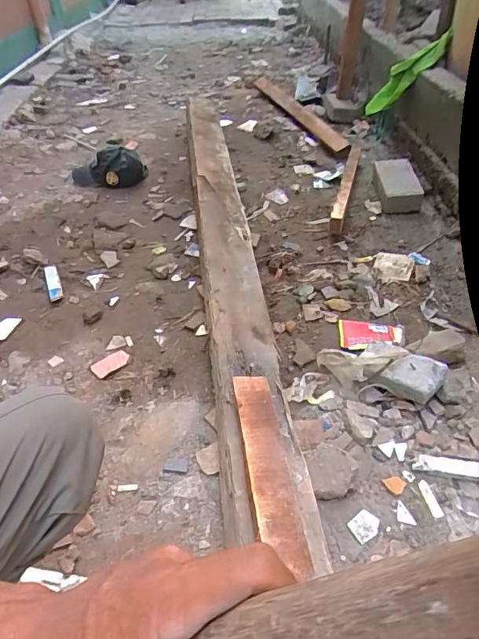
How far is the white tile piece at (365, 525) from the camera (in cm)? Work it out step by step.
Edges: (354, 537), (377, 517)
Actual size ≈ 4.5 cm
Apparent size = sqrt((377 - 354)^2 + (537 - 517)^2) = 30 px
Focal length ≈ 440 px
Depth = focal length * actual size / apparent size = 440 * 4.5 / 30 = 66.0 cm
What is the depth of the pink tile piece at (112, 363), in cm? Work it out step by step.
Edges: (93, 374), (128, 353)
Actual size ≈ 8.5 cm
Apparent size = sqrt((128 - 93)^2 + (374 - 353)^2) = 41 px
Depth = focal length * actual size / apparent size = 440 * 8.5 / 41 = 91.2 cm
